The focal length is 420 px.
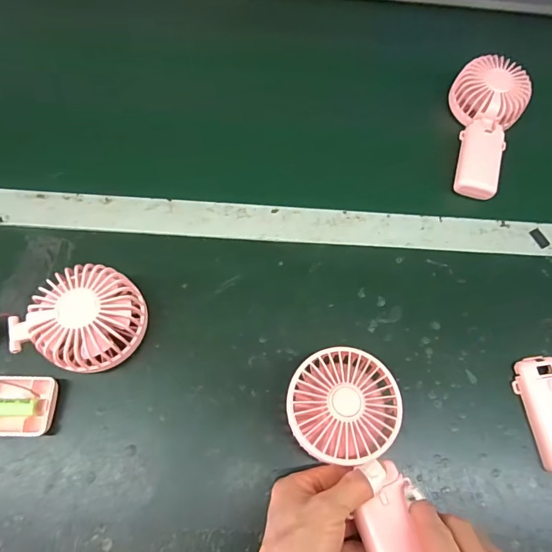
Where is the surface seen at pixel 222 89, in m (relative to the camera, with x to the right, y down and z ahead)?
(-0.077, -0.271, 0.625)

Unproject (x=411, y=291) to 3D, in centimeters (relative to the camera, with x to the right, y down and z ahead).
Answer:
(13.4, 1.6, 40.6)

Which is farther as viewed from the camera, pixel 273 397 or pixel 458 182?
pixel 458 182

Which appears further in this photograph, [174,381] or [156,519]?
[174,381]

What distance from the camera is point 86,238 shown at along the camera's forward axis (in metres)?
0.425

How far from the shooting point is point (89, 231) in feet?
1.399

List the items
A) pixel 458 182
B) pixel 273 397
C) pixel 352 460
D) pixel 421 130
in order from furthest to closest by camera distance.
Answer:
pixel 421 130
pixel 458 182
pixel 273 397
pixel 352 460

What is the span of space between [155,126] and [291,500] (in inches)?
20.18

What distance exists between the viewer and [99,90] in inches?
22.38

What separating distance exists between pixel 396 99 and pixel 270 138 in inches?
7.44

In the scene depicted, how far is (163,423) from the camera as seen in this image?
35.6 cm

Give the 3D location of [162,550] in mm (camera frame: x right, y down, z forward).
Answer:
(-85, 207, 321)

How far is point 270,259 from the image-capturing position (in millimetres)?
419

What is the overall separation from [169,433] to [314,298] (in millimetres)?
174

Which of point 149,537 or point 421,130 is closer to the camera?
point 149,537

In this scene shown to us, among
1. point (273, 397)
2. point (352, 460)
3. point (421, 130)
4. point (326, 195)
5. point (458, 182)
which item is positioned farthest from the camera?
point (326, 195)

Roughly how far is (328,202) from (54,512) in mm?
500

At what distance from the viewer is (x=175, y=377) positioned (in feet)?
1.216

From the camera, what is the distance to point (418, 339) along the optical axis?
15.26 inches

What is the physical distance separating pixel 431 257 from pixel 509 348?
11.3 cm

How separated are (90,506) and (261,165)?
1.593 feet

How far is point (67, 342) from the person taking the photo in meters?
0.342

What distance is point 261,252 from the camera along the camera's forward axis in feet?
1.383
